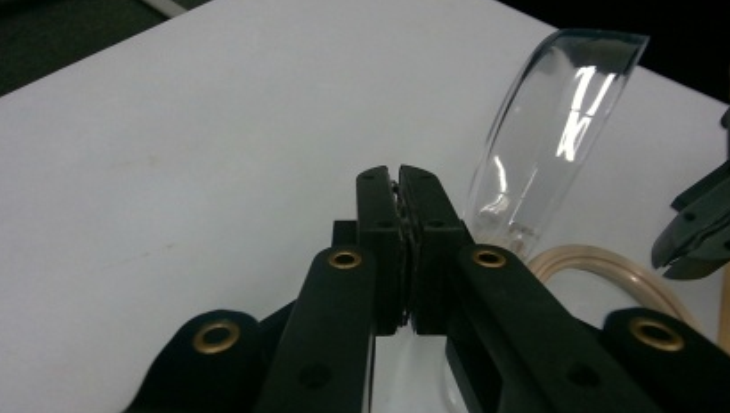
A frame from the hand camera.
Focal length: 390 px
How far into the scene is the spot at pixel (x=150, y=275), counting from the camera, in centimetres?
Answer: Approximately 22.6 centimetres.
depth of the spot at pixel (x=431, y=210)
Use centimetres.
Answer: 9.2 centimetres or so.
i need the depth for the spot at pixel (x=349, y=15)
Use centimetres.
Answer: Its depth is about 41.7 centimetres.
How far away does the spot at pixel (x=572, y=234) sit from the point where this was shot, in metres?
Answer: I'd estimate 0.292 metres.
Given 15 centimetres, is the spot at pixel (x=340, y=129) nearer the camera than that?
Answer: Nope.
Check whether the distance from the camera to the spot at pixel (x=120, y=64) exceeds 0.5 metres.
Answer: Nope.
